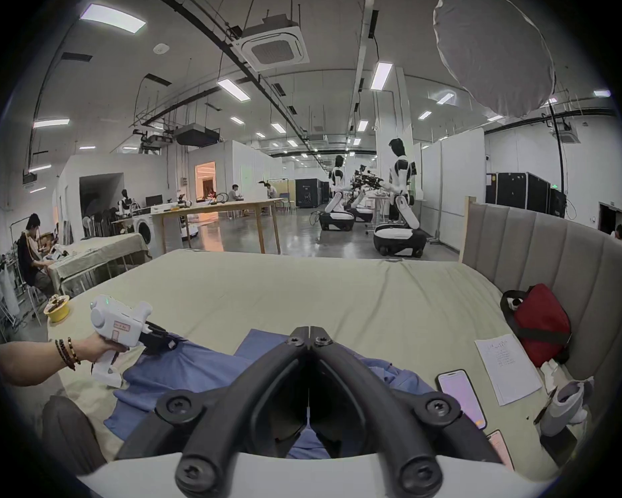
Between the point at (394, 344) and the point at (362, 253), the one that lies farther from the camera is the point at (362, 253).
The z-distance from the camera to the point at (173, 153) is five hundred seventy-one centimetres.
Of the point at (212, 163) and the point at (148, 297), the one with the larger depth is the point at (212, 163).
